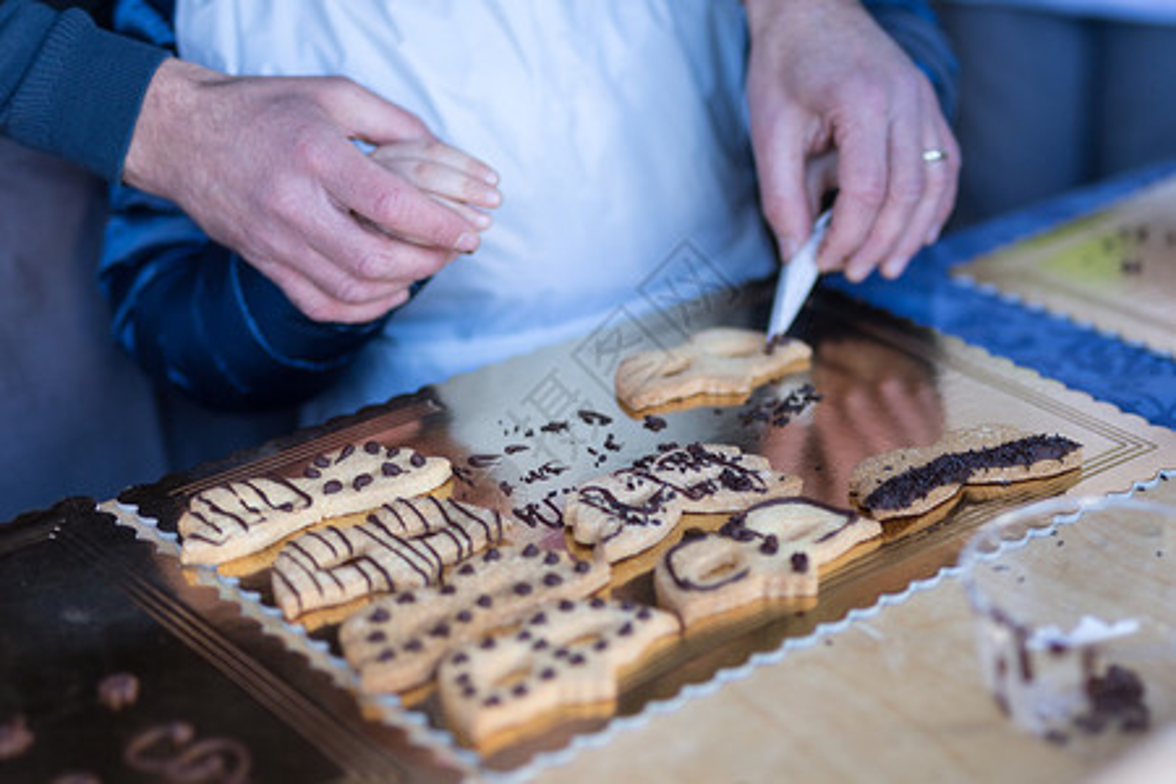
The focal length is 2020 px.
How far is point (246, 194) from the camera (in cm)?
87.0
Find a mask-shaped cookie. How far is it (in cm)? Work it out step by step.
Pixel: (301, 500)
Edges: (181, 534), (448, 461)
Apparent span = sqrt((448 - 181)^2 + (534 - 461)^2) = 277 px
True span: about 11.0 cm
Distance from the camera = focal length * true span / apparent span = 2020 * 11.0 / 277 = 80.2 cm
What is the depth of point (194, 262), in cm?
98.6
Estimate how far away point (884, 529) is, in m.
0.793
